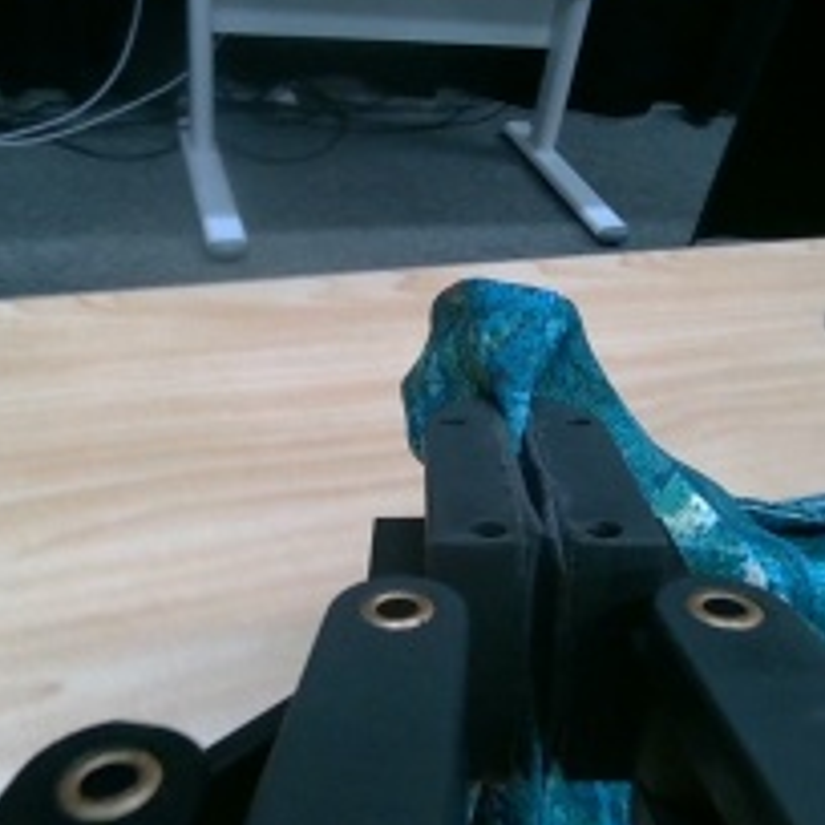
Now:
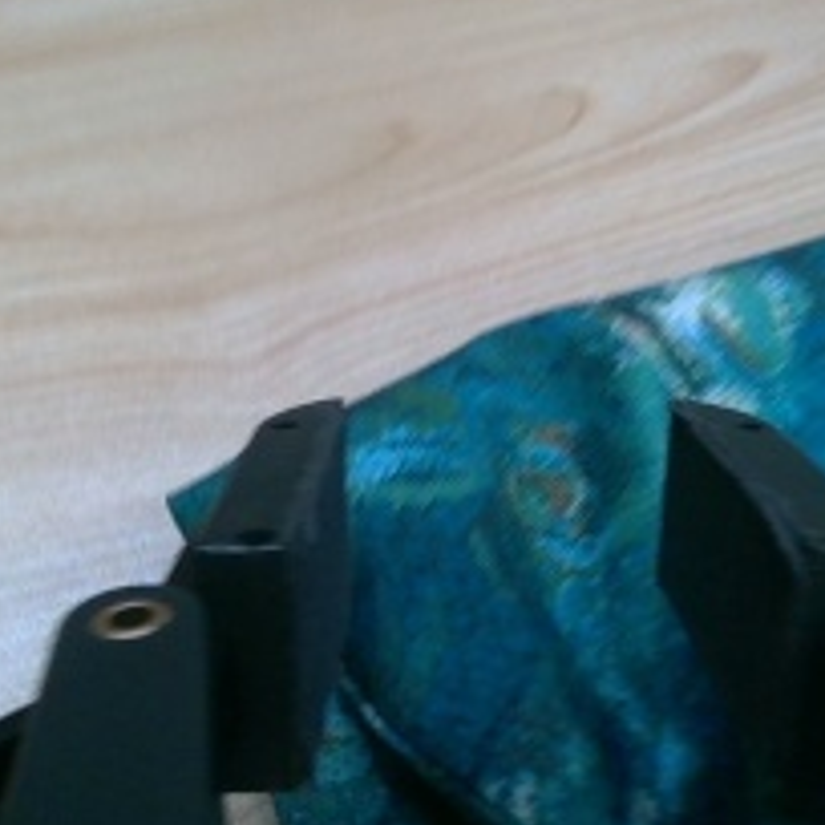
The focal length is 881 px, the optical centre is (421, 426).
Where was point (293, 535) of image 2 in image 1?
on the gripper
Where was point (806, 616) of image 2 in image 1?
on the gripper
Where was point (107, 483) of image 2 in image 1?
out of view
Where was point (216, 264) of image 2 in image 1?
out of view
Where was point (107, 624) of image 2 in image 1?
on the gripper
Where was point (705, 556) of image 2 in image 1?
on the gripper
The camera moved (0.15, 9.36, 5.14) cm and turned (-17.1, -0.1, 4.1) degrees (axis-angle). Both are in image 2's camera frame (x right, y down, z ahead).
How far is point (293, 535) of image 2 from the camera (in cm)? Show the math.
In image 1: it moves with the camera, so can't triangulate
Estimated depth ≈ 7.6 cm
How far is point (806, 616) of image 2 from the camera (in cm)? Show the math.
In image 1: it moves with the camera, so can't triangulate
Estimated depth ≈ 7.2 cm
